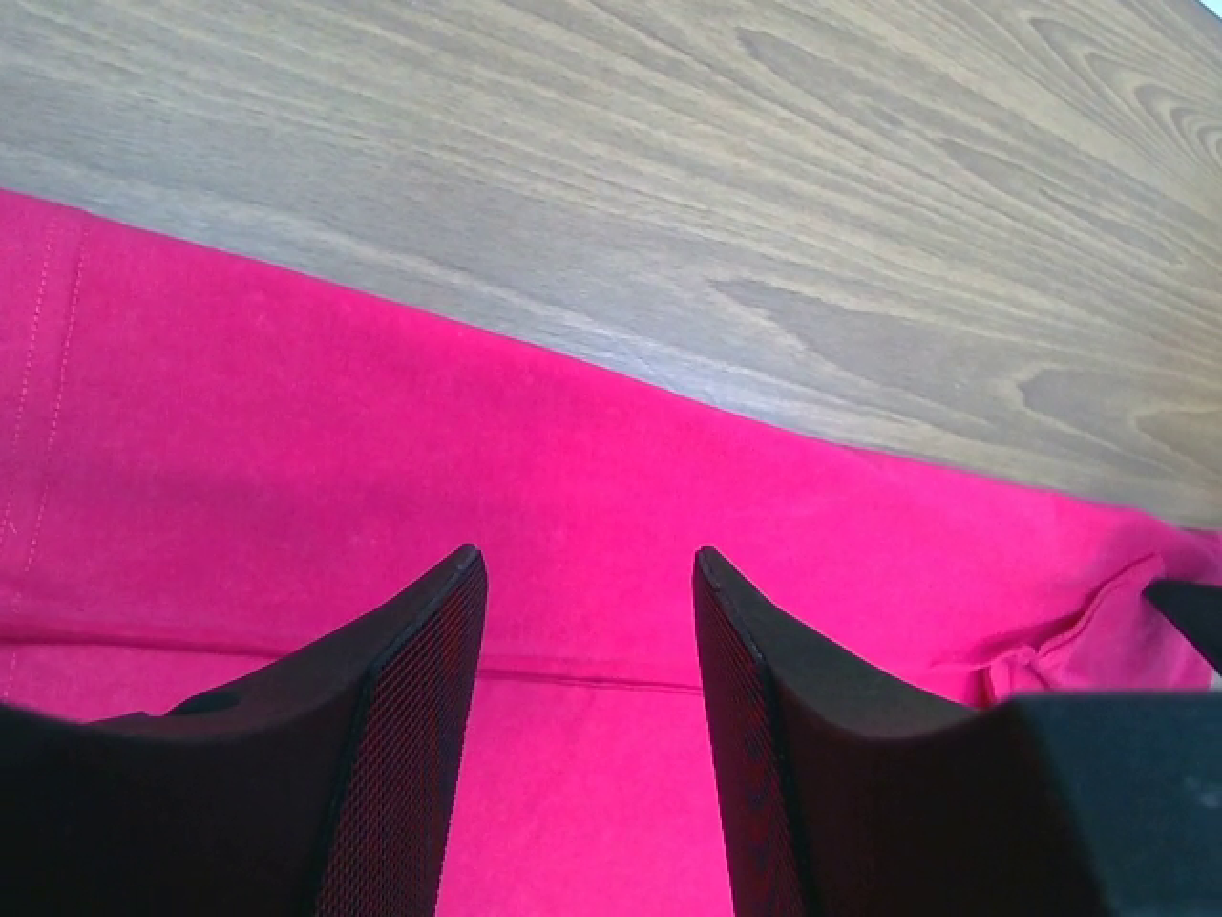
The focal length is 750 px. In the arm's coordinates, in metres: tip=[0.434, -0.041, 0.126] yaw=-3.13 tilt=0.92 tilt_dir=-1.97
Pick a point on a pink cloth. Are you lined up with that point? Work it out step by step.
Pink cloth: pixel (249, 447)
Where the gripper would land if lowered vertically: (446, 511)
Error right in the picture ≈ -0.057 m
Error up in the picture ≈ 0.022 m
Picture right, in the arm's axes = (cos(yaw), sin(yaw)) = (cos(-3.13), sin(-3.13)) = (-1.000, -0.012)
Picture up, in the arm's axes = (-sin(yaw), cos(yaw)) = (0.012, -1.000)
Move = error right × picture right + error up × picture up = -0.057 × (-1.000, -0.012) + 0.022 × (0.012, -1.000) = (0.057, -0.021) m
Goal = tip + move = (0.434, -0.041) + (0.057, -0.021) = (0.491, -0.062) m
Length of the move = √(0.057² + (-0.021)²) = 0.061 m
Lined up (within 0.02 m)? 0.061 ≥ 0.02, so no
